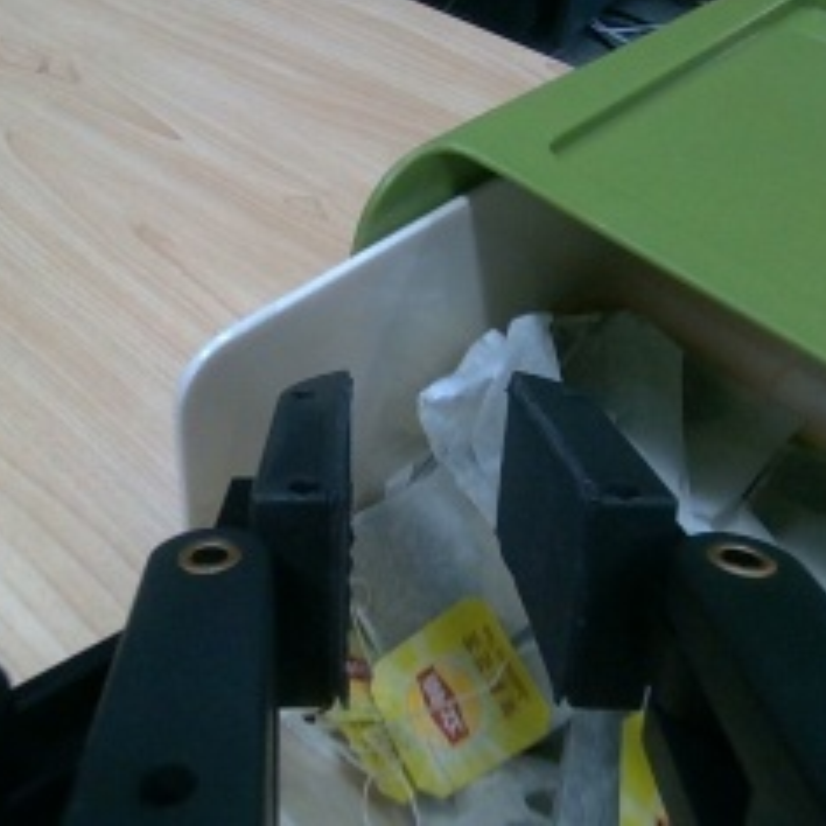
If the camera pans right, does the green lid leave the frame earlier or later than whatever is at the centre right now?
Later.

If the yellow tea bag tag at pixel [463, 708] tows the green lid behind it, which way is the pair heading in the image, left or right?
Left.

